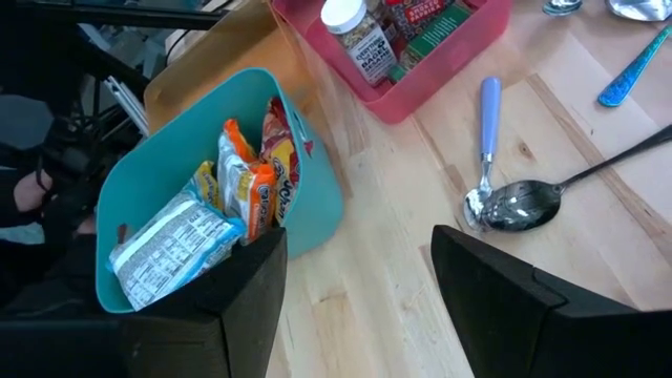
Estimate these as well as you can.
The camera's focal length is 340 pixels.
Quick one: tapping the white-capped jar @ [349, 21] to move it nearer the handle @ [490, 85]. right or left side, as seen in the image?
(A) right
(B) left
B
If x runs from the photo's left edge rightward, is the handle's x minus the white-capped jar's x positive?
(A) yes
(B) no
A
